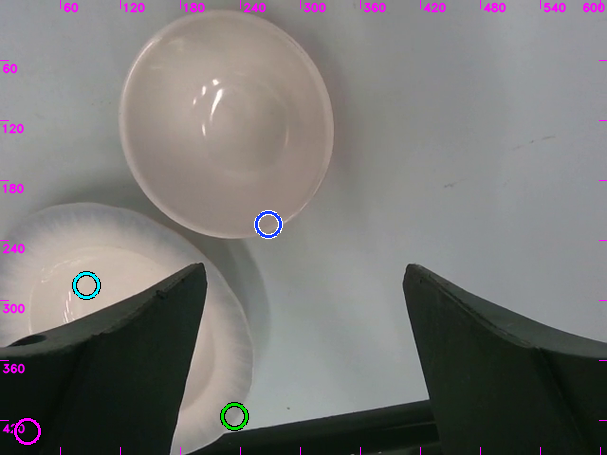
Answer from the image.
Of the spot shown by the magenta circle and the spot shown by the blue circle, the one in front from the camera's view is the spot shown by the magenta circle.
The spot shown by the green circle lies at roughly 0.277m from the camera.
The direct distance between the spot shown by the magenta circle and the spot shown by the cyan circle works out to 0.267m.
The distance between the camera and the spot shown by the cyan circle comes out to 0.293m.
